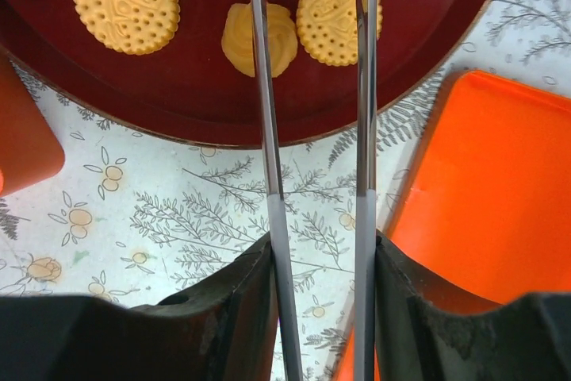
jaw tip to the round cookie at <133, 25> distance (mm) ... 145
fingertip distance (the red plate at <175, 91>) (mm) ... 124
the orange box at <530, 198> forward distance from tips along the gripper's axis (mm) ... 84
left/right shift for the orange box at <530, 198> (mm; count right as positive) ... 157
